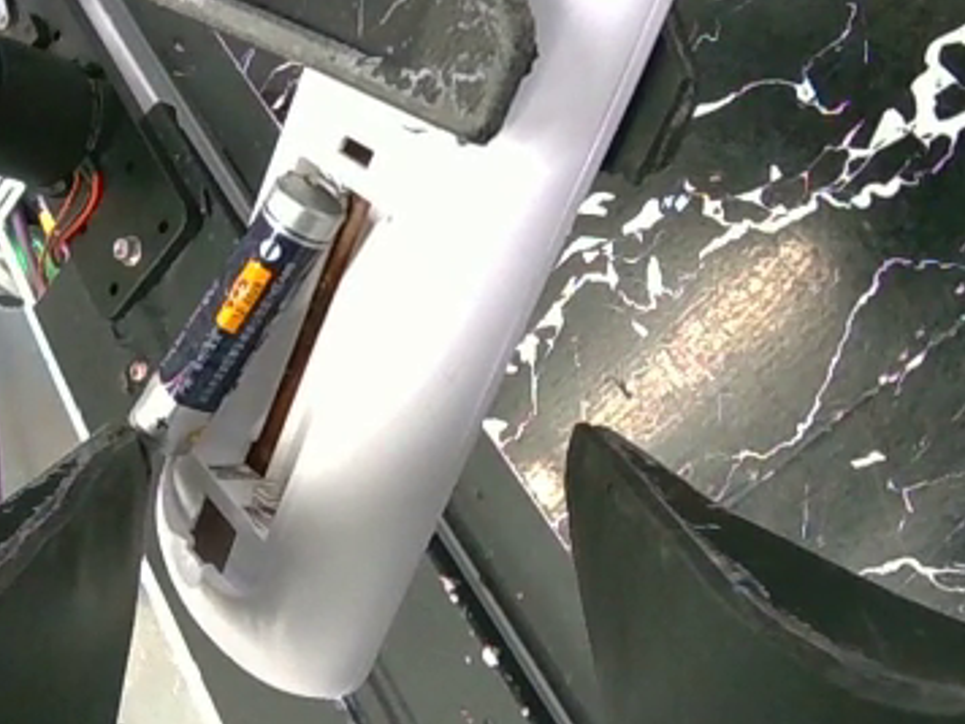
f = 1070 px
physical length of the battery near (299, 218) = 4.1 centimeters
